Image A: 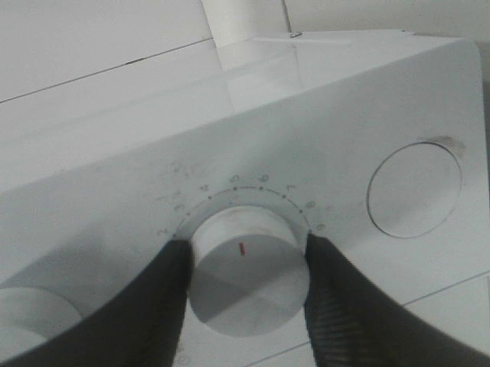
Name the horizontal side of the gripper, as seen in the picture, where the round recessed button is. Right.
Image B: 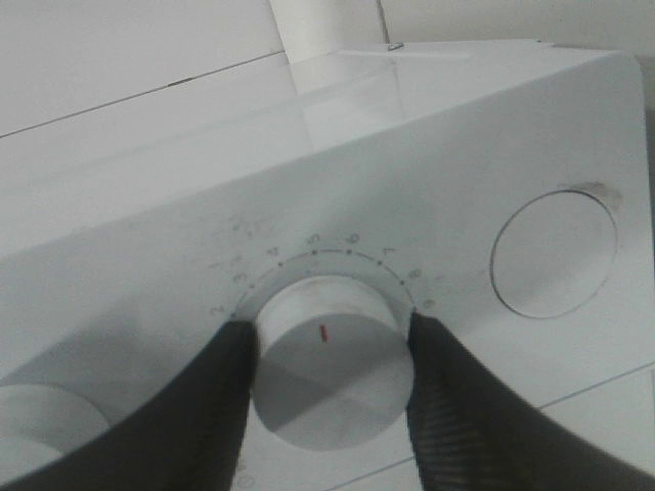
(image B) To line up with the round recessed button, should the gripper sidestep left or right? Right.
